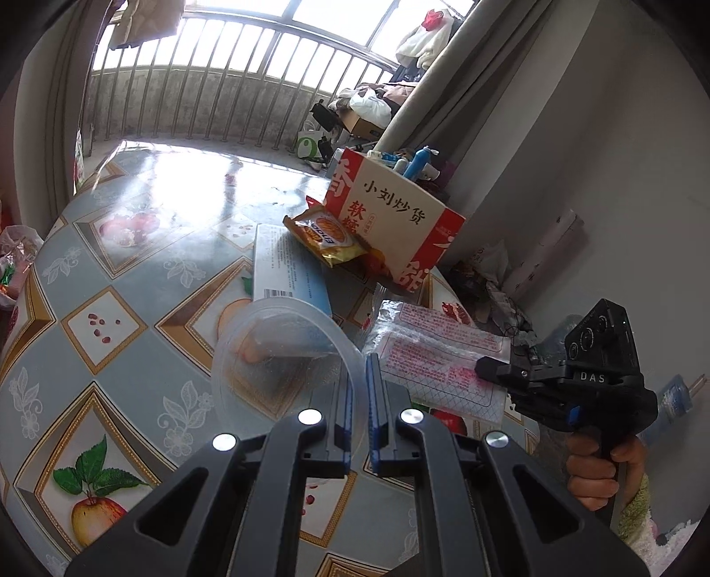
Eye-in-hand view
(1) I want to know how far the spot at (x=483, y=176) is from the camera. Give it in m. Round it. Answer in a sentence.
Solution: The range from the camera to the spot at (x=483, y=176) is 1.23m.
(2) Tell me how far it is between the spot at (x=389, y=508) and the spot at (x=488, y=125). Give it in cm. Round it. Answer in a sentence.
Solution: The direct distance between the spot at (x=389, y=508) and the spot at (x=488, y=125) works out to 166cm.
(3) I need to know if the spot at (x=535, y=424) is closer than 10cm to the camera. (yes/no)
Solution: no
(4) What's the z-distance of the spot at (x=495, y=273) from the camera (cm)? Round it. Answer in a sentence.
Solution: From the viewpoint of this photo, the spot at (x=495, y=273) is 154cm away.
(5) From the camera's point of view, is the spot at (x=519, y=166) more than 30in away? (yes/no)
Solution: yes
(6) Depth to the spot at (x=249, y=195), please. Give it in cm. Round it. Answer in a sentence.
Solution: From the lens, the spot at (x=249, y=195) is about 38cm away.
